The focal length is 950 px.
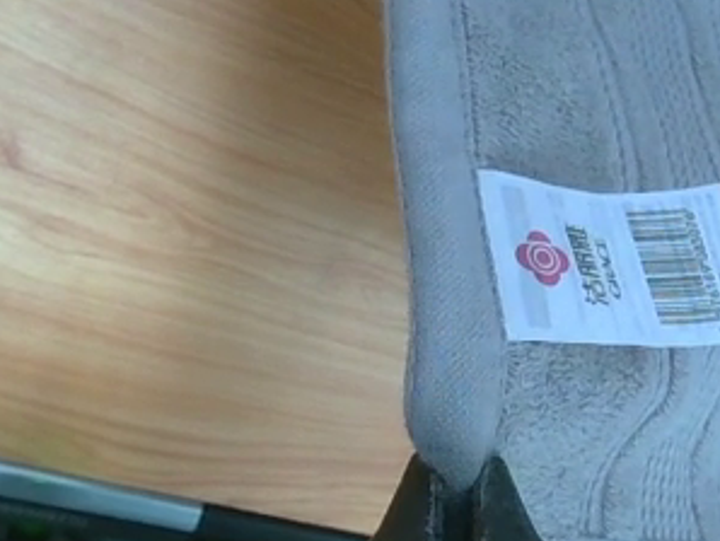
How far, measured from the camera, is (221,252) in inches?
10.79

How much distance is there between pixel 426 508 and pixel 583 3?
18.3 cm

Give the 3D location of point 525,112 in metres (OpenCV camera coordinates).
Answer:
(0.045, -0.042, 0.254)

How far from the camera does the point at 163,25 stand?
252 millimetres

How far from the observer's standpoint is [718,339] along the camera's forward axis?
284mm

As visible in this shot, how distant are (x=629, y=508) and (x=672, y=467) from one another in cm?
2.0

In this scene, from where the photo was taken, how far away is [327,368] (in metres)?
0.291

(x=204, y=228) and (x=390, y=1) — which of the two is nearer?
(x=390, y=1)

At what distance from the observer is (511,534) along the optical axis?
0.337 ft

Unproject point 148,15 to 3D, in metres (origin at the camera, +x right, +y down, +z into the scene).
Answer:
(-0.053, -0.064, 0.251)

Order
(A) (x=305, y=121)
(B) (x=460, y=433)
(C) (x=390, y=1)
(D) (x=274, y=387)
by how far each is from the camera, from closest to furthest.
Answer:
1. (B) (x=460, y=433)
2. (C) (x=390, y=1)
3. (A) (x=305, y=121)
4. (D) (x=274, y=387)

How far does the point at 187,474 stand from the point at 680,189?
6.81 inches

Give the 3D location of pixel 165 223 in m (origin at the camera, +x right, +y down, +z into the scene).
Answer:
(-0.053, -0.012, 0.269)

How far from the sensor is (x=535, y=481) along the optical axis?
0.281 metres

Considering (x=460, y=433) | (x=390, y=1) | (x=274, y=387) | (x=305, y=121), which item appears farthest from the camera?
(x=274, y=387)

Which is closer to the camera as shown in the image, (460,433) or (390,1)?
(460,433)

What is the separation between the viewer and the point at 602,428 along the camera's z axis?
0.284 metres

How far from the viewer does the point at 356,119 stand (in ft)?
0.880

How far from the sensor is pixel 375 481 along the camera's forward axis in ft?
1.010

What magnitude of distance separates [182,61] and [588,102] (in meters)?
0.109

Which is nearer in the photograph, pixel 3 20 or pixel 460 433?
pixel 460 433

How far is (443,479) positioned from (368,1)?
16.5 cm

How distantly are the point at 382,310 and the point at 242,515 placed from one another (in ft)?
0.269
